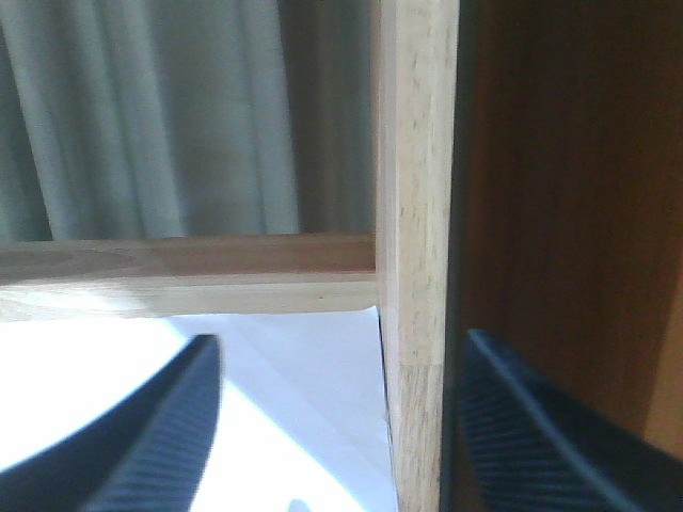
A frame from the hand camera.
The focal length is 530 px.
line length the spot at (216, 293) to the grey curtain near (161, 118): 278 mm
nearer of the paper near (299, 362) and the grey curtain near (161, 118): the paper
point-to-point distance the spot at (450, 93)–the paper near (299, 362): 228 mm
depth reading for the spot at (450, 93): 139 mm
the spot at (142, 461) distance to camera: 75 mm
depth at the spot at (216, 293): 370 mm
